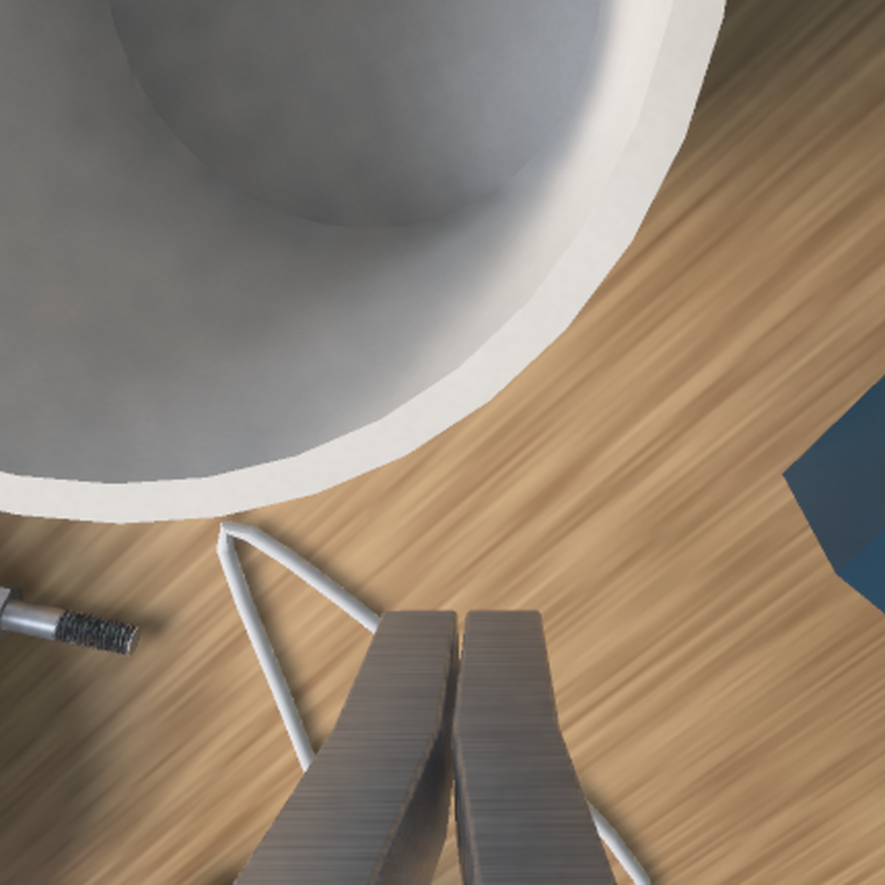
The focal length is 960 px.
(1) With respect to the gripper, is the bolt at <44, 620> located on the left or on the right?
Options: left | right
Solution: left
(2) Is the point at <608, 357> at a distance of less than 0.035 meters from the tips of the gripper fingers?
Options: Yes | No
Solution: No
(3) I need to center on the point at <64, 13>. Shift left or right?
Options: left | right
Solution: left
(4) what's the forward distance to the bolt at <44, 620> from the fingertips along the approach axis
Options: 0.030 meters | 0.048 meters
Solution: 0.048 meters
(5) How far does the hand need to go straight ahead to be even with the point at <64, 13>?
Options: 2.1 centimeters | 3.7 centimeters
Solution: 3.7 centimeters
